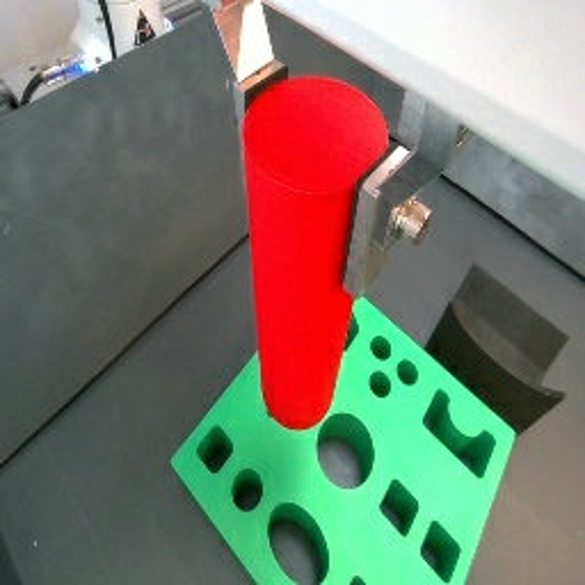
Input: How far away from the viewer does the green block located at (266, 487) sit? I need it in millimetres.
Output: I'd say 307 millimetres.
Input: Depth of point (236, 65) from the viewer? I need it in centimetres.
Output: About 13.3 centimetres.
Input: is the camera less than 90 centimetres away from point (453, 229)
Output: Yes
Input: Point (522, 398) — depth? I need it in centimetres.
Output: I'd estimate 36.1 centimetres.
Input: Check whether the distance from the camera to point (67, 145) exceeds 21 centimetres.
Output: Yes
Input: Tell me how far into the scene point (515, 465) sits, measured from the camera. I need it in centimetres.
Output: About 37.3 centimetres from the camera.
